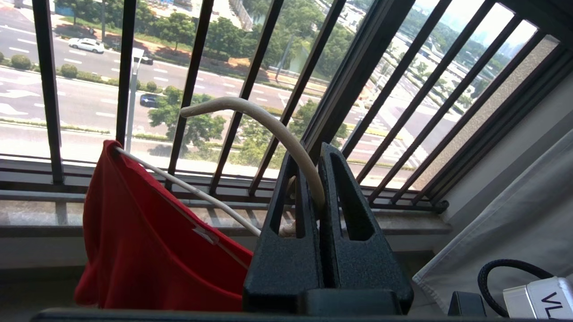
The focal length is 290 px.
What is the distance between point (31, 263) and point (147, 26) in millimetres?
651

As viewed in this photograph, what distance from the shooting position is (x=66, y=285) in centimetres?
79.2

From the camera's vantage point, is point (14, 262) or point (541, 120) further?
point (541, 120)

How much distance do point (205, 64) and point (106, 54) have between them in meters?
0.211

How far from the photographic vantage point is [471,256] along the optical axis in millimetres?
886

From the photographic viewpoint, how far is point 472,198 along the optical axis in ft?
4.258

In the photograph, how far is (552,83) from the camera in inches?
44.98

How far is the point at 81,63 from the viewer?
623 mm

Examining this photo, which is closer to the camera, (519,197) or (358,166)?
(519,197)

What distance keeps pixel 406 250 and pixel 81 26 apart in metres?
1.515

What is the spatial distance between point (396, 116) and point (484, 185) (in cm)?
54.2

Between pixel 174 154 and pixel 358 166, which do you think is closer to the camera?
pixel 174 154

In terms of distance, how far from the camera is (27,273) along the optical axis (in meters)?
0.746

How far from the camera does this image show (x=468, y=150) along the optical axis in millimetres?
1314

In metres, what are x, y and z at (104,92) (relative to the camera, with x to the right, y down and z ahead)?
(-0.425, -0.169, 0.674)

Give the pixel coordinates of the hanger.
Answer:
(269,122)

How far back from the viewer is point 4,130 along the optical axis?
66.5 centimetres

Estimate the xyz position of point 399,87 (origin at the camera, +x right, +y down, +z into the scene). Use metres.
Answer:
(0.402, -0.279, 1.050)
